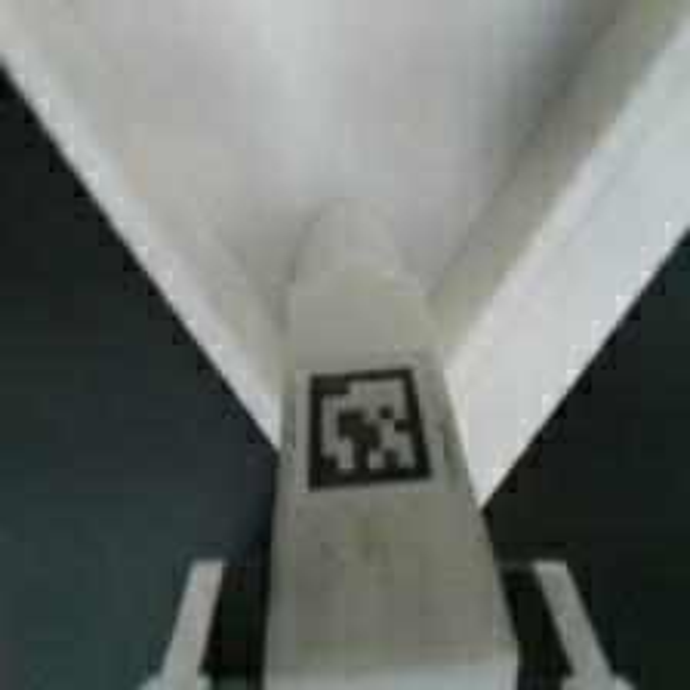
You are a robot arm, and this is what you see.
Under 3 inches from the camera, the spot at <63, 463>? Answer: No.
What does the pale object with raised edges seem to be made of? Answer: It looks like smooth white plastic or painted material, though the blur makes it hard to be sure.
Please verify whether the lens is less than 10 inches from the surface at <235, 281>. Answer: Yes.
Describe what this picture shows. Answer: A blurry close-up shows a whitish gripper part with a square black-and-white marker on it, reaching toward the corner of a white object with raised edges against a dark background.
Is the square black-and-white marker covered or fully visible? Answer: Fully visible
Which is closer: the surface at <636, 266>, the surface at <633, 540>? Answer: surface at <636, 266>
